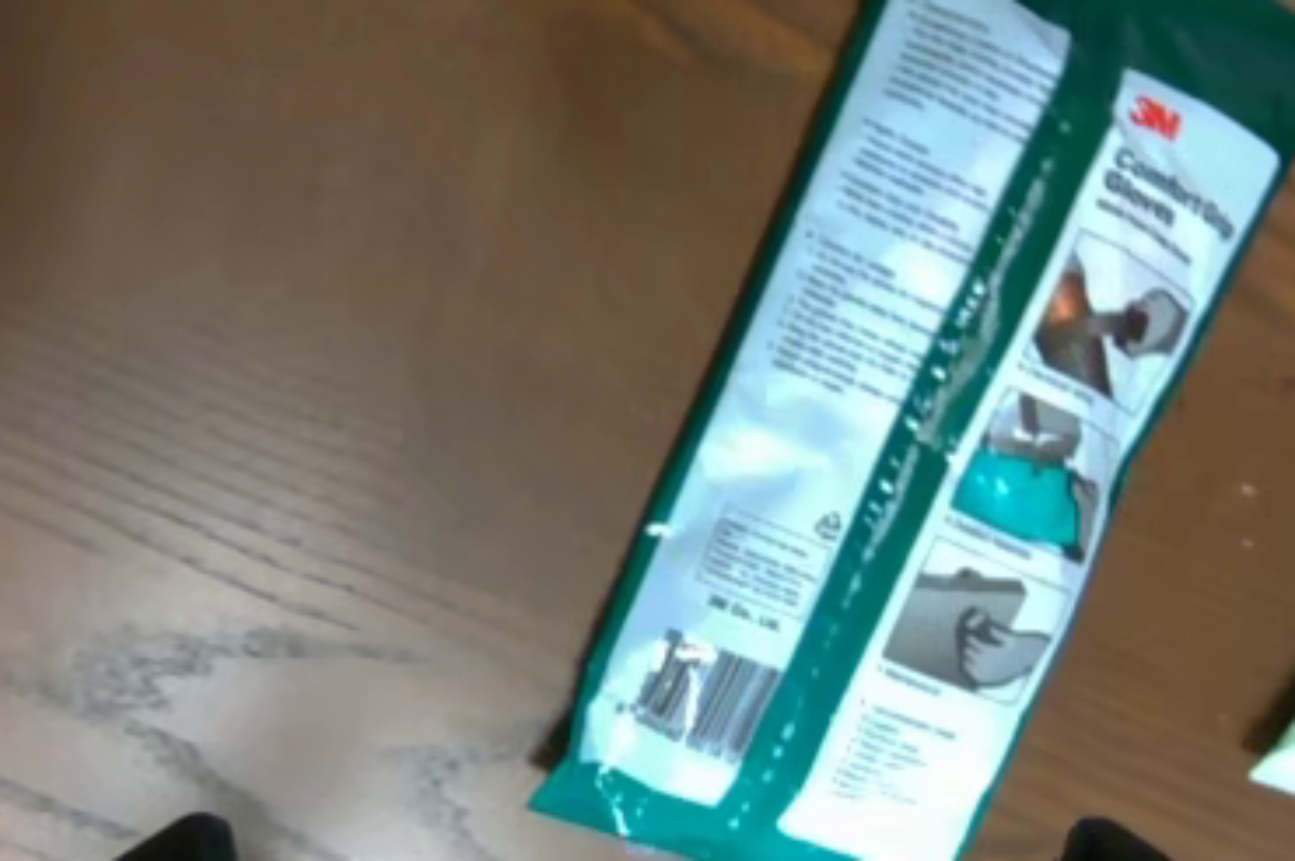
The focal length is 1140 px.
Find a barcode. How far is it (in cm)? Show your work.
Position in the image: (708, 691)
Edges: (653, 672), (758, 719)
Size in the image = √((758 - 653)² + (719 - 672)²) = 115 px
Real size ≈ 3.4 cm
Distance = focal length × real size / size in the image = 1140 × 3.4 / 115 = 33.7 cm
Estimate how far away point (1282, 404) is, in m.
0.36
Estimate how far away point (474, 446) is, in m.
0.32
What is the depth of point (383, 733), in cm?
32.9
